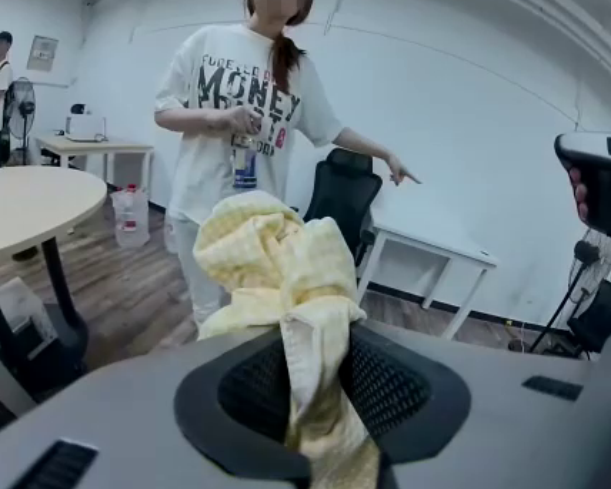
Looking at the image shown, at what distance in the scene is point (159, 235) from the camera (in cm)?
218.6

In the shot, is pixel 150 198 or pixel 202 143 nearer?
pixel 202 143

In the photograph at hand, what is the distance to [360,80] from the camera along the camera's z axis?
1559 millimetres

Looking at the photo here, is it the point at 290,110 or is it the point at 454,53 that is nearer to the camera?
the point at 290,110

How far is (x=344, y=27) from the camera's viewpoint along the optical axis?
1.410 m

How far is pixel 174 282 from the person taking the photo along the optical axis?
1.646m

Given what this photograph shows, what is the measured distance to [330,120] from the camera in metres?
0.668

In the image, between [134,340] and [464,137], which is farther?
[464,137]

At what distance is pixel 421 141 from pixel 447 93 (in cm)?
52.6

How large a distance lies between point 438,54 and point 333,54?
995mm

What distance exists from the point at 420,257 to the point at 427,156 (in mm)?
943

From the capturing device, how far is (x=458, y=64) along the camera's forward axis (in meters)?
1.254

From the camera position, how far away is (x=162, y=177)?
8.195ft

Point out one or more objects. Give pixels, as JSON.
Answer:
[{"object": "cloth", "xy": [274, 258]}]

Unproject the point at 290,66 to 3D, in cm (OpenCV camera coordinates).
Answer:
(-5.2, -52.3, 50.7)

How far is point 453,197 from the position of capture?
65.33 inches

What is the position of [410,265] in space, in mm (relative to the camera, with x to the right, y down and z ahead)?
(1002, 225, 1948)

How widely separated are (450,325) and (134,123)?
14.280ft
